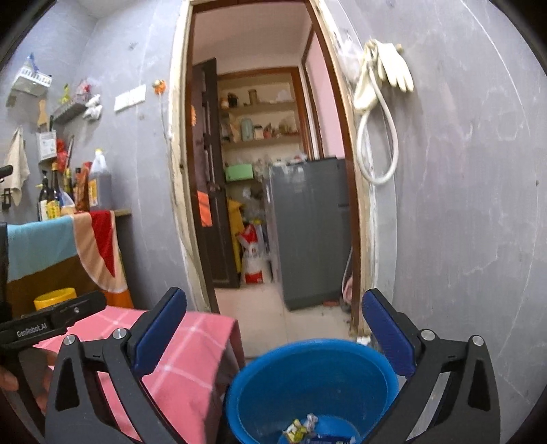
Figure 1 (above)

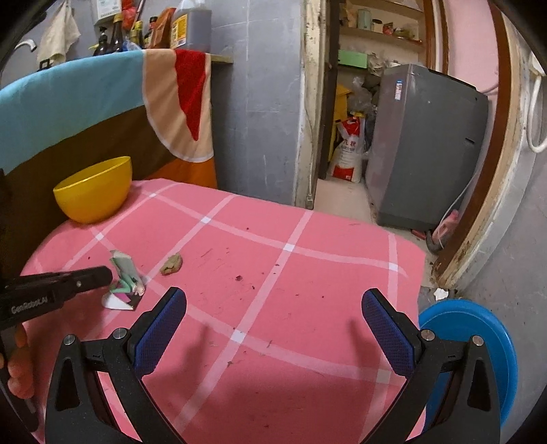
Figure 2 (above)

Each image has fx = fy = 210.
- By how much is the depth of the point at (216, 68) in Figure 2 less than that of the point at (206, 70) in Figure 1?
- 89.7 centimetres.
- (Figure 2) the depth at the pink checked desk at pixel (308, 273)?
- 18.3 centimetres.
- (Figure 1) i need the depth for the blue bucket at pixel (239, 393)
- 26.4 centimetres.
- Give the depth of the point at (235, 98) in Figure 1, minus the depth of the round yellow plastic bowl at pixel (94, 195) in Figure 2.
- 164.6 centimetres.
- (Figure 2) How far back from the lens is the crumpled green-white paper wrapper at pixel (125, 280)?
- 15.6 centimetres.
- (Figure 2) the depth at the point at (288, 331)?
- 13.8 centimetres.
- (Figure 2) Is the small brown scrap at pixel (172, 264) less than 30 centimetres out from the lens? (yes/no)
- Yes.
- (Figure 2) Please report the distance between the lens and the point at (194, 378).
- 10.6 centimetres.
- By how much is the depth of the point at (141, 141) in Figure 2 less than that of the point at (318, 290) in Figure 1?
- 86.5 centimetres.
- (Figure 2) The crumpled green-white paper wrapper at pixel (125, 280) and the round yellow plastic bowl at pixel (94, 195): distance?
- 13.0 centimetres.
